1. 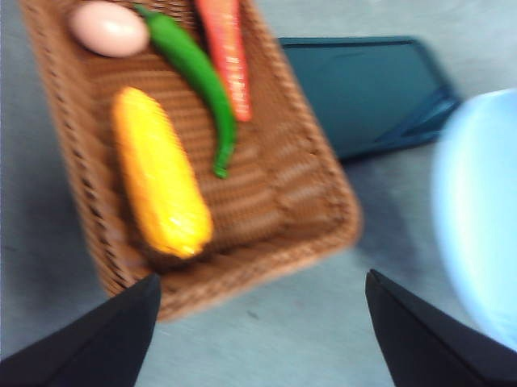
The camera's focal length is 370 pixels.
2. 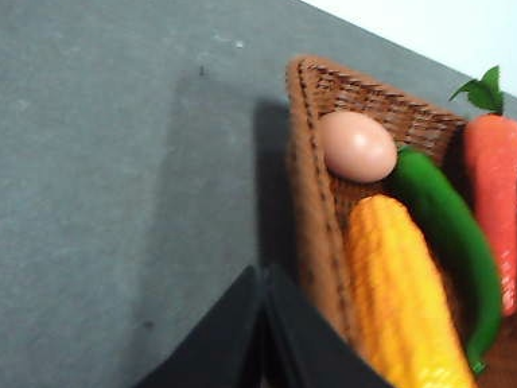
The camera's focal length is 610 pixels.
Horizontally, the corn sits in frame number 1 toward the left.
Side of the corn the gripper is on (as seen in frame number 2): left
